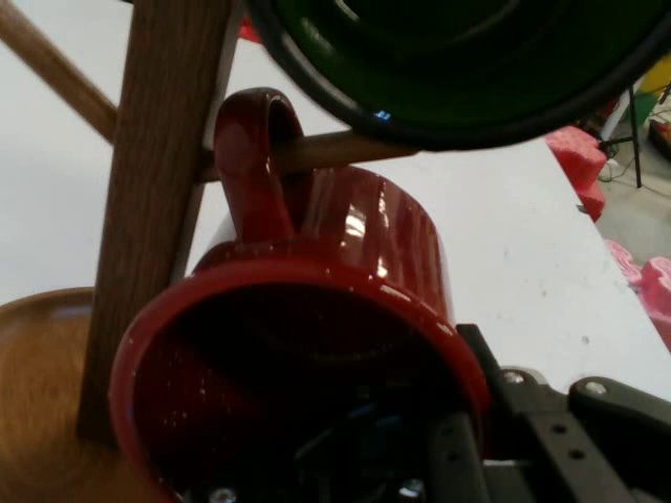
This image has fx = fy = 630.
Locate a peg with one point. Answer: (324, 153)
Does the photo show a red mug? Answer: yes
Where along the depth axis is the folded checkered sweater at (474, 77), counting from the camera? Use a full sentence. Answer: I don't see any folded checkered sweater in this image.
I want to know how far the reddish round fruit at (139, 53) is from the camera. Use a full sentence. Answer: This image doesn't seem to have a reddish round fruit in it.
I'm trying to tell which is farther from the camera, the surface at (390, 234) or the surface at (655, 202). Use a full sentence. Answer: Out of the surface at (390, 234) and the surface at (655, 202), the one further from the camera is the surface at (655, 202).
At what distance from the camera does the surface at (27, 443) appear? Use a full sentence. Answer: The z-distance from the camera to the surface at (27, 443) is 23.7 centimetres.
